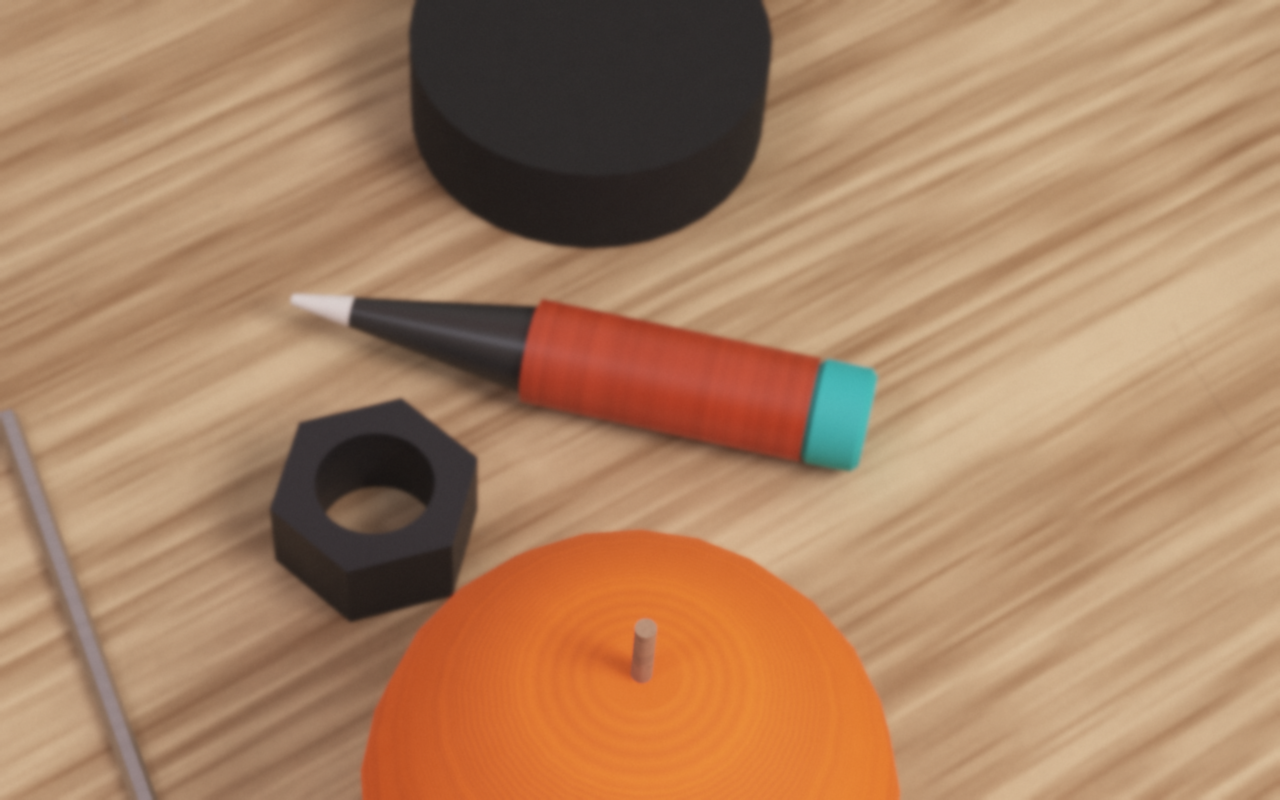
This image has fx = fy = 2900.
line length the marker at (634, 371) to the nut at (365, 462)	40 millimeters.
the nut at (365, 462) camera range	409 millimeters.
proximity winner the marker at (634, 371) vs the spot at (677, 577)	The spot at (677, 577).
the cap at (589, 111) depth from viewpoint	434 millimeters.
